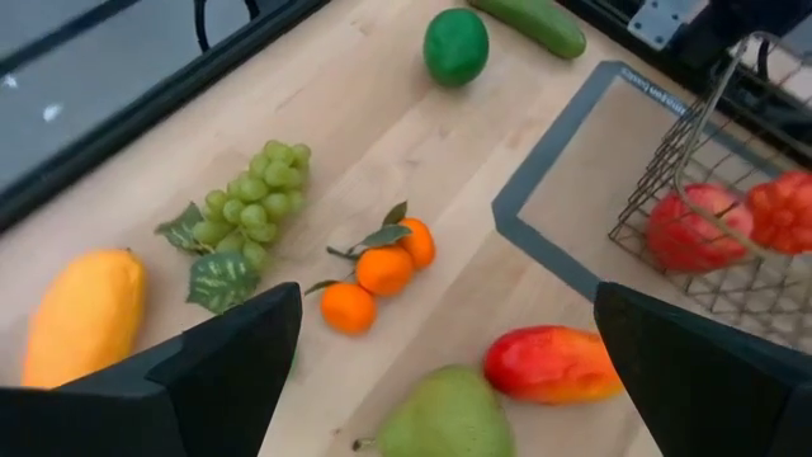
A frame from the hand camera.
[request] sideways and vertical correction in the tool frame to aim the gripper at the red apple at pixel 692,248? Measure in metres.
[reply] Right by 0.233 metres, then down by 0.077 metres
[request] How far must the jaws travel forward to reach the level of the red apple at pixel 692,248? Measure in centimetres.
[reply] 23.0 centimetres
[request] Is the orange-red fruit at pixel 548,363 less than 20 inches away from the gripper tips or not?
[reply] Yes
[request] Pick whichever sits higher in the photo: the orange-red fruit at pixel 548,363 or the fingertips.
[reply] The fingertips
